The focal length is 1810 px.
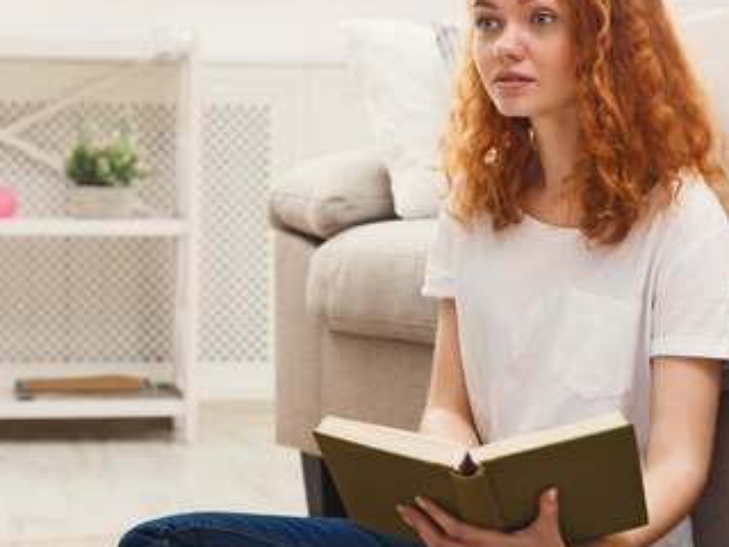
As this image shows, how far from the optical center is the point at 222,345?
424cm

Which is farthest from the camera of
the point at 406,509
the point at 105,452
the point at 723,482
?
the point at 105,452

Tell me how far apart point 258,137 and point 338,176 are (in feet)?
4.62

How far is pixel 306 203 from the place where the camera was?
2.80 meters

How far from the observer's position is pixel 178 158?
160 inches

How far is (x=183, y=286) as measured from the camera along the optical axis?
392 cm

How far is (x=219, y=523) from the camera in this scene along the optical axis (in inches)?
74.3

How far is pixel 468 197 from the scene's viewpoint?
6.18 feet

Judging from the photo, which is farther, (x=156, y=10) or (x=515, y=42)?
(x=156, y=10)

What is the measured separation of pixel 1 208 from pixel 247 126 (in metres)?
0.64

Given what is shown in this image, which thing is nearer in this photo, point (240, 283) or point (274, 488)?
point (274, 488)

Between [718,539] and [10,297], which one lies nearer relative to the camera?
[718,539]

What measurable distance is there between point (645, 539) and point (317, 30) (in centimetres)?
272

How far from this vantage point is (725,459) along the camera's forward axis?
6.39 ft

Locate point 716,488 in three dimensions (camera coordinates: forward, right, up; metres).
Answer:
(1.96, 0.38, -0.23)

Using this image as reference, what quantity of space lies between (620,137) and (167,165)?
98.6 inches

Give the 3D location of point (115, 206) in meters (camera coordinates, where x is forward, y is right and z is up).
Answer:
(3.86, -0.53, 0.14)

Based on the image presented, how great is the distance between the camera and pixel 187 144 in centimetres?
380

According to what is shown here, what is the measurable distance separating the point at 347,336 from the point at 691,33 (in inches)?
29.3

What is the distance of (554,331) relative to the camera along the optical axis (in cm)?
181

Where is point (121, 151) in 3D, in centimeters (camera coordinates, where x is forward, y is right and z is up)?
(386, -52, 26)

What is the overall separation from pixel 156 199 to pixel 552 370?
247cm

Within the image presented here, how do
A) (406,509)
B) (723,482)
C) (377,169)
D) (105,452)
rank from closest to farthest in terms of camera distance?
(406,509), (723,482), (377,169), (105,452)
